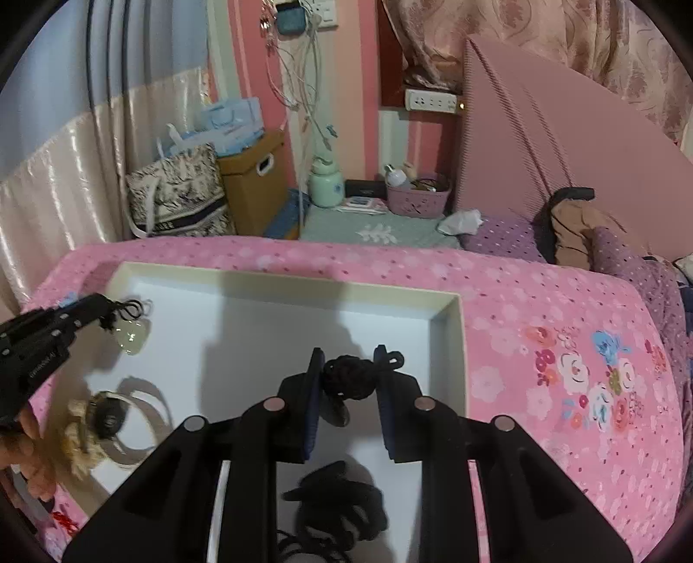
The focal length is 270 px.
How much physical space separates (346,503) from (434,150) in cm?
86.4

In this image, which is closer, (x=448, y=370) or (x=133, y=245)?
(x=448, y=370)

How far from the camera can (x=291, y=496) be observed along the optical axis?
9.3cm

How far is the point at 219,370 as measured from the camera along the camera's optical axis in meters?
0.175

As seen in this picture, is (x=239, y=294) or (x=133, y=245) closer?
(x=239, y=294)

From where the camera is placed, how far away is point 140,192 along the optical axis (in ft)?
1.478

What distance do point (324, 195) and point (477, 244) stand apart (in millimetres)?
475

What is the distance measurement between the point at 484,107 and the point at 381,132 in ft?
1.057

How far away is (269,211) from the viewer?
0.783 meters

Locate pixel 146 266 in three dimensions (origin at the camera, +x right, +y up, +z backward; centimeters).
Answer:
(-20.1, 1.9, -21.2)

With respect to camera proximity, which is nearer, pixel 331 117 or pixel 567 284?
pixel 567 284

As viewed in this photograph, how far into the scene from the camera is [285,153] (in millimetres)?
792

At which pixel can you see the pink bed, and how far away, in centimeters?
(541, 303), 18.9 centimeters

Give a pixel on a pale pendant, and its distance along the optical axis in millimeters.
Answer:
[131, 340], 181 millimeters

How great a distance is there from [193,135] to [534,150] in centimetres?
101.3

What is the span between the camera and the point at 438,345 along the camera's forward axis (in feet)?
0.581

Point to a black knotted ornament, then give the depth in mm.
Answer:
(346, 374), 105 mm

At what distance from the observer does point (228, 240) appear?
10.42 inches

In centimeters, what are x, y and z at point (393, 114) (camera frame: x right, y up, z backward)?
(13.7, 50.0, -66.0)

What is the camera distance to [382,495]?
0.117 metres

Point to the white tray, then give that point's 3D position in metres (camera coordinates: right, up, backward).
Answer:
(450, 312), at (0.071, -0.019, -0.173)
